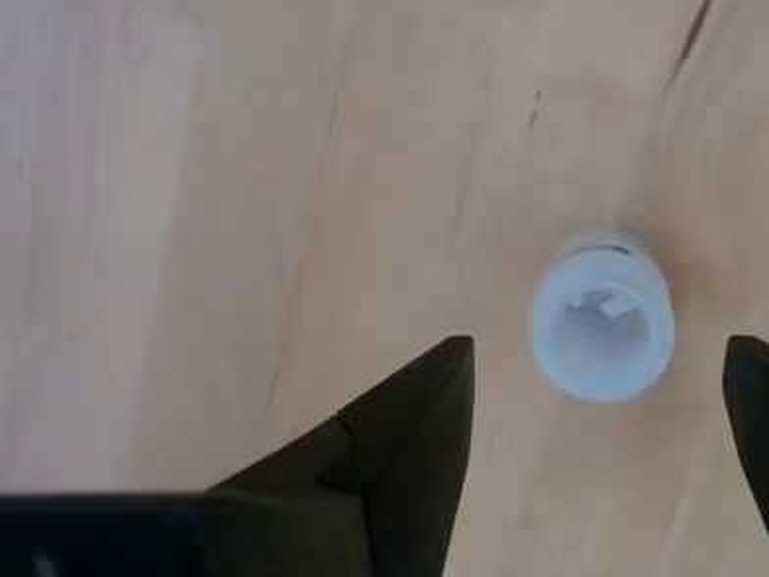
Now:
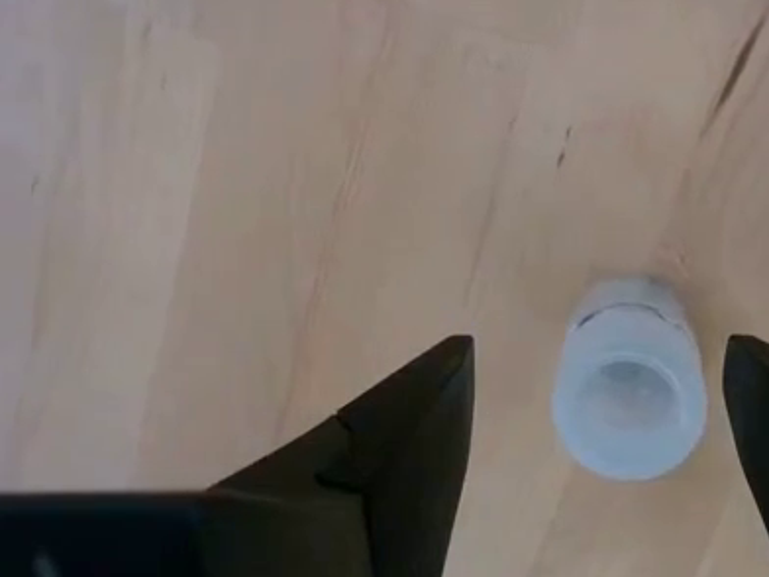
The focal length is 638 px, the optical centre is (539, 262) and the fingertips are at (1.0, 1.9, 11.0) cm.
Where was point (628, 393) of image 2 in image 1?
[601, 321]
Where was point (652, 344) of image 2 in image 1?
[622, 275]
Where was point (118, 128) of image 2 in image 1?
[100, 109]
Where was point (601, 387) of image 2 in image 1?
[576, 318]
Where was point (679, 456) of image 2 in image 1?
[653, 375]
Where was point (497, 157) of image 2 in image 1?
[472, 122]
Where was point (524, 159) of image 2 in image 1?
[498, 122]
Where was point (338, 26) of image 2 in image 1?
[315, 1]
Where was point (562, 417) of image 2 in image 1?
[542, 350]
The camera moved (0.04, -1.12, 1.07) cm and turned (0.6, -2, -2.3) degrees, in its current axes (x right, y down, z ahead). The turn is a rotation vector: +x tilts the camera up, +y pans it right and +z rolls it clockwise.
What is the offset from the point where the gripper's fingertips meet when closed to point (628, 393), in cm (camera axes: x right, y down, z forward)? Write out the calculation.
Match in image 1: (601, 321)
Lens distortion: small
Corrected for the turn = (601, 321) rotated by (-0.6, 2, 2.3) degrees = (621, 331)
Disparity in y = 331 - 393 = -62 px
Pixels from centre = 331 - 262 = 69 px
Depth = (focal length * move down - pixels from centre * move ahead) / disparity = (638 * (-1.12) - 69 * 1.07) / (-62) = (-714.56 - 73.83) / (-62) = -788.39 / (-62) = 12.7 cm
Right of the camera = (x - centre x) * depth / focal length = (628 - 539) * 12.7 / 638 = 1.8 cm
Down from the camera = (y - centre y) * depth / focal length = (393 - 262) * 12.7 / 638 = 2.6 cm
Offset = (right, down, depth) - fingertips = (1.8, 2.6, 12.7) - (1.0, 1.9, 11.0) = (0.8, 0.7, 1.7) cm
Is that point where the fingertips would close? maybe
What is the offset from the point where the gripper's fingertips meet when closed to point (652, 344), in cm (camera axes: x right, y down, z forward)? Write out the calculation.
Match in image 1: (622, 275)
Lens distortion: small
Corrected for the turn = (622, 275) rotated by (-0.6, 2, 2.3) degrees = (644, 286)
Disparity in y = 286 - 344 = -58 px
Pixels from centre = 286 - 262 = 24 px
Depth = (focal length * move down - pixels from centre * move ahead) / disparity = (638 * (-1.12) - 24 * 1.07) / (-58) = (-714.56 - 25.68) / (-58) = -740.24 / (-58) = 12.8 cm
Right of the camera = (x - centre x) * depth / focal length = (652 - 539) * 12.8 / 638 = 2.3 cm
Down from the camera = (y - centre y) * depth / focal length = (344 - 262) * 12.8 / 638 = 1.6 cm
Offset = (right, down, depth) - fingertips = (2.3, 1.6, 12.8) - (1.0, 1.9, 11.0) = (1.3, -0.3, 1.8) cm
Is that point where the fingertips would close? no
